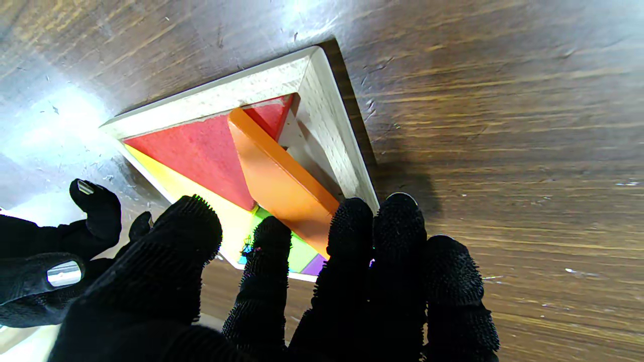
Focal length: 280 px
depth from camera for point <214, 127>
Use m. 0.130
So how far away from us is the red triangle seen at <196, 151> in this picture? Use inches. 5.9
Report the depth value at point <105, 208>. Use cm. 21.0
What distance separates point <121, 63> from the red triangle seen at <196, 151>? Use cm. 5.5
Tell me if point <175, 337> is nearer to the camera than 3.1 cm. No.
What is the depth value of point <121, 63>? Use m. 0.136
